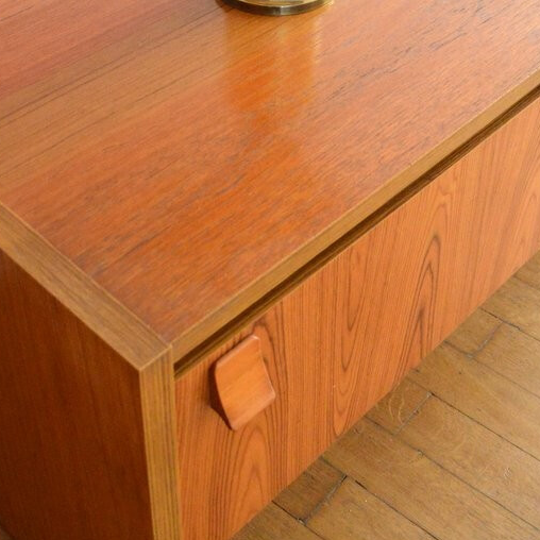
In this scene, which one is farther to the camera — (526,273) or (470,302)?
(526,273)

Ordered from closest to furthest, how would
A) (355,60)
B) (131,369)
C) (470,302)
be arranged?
(131,369), (355,60), (470,302)

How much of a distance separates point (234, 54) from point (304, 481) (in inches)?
19.2

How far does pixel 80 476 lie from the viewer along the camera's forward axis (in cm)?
75

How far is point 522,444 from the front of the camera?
1121mm

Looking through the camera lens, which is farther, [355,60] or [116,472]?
[355,60]

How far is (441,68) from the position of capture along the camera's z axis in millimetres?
820

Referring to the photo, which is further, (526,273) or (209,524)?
(526,273)

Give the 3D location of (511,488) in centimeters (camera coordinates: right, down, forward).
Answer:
(26, 24, 108)

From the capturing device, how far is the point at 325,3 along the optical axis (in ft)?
2.93

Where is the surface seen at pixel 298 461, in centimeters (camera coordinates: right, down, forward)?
(2, 17, 87)

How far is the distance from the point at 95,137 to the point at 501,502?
2.02ft

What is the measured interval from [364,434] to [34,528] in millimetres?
389

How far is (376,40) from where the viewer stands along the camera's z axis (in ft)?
2.78

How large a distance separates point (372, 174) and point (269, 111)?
0.11 metres

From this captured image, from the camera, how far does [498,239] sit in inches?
39.5

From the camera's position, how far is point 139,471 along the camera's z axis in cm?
66

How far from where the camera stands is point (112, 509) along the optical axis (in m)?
0.73

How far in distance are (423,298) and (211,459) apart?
0.28 metres

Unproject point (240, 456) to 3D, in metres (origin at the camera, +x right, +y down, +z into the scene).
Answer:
(-0.02, 0.15, 0.78)

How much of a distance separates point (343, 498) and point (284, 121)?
1.55 feet

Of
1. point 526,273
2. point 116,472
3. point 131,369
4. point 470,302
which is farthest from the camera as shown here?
point 526,273

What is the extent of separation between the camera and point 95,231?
26.0 inches
